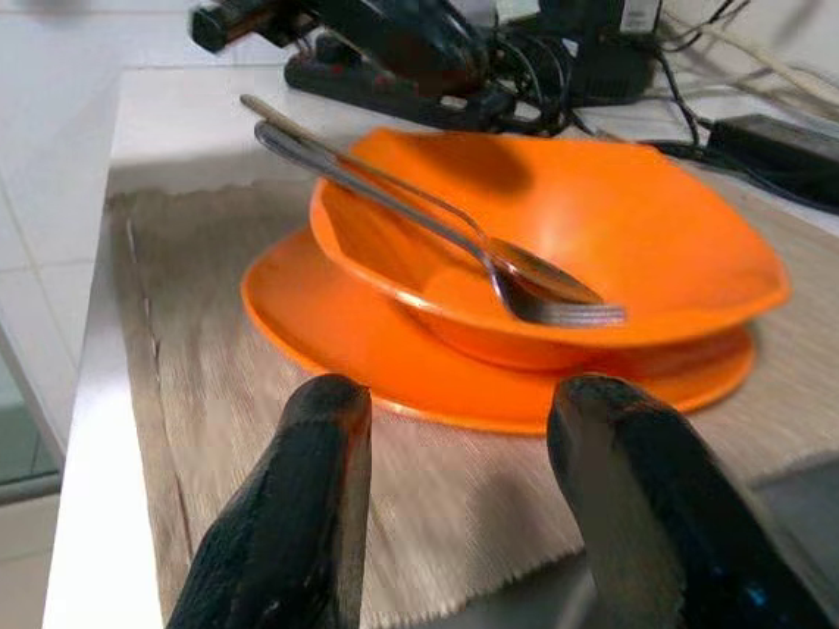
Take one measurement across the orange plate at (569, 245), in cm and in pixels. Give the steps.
Actual size ≈ 18.0 cm
Opposite edges: (317, 235), (775, 254)
Apparent size = √((775 - 317)² + (254 - 235)²) = 458 px
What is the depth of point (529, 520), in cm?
18.3
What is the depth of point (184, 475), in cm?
19.6
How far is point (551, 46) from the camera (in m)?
0.557
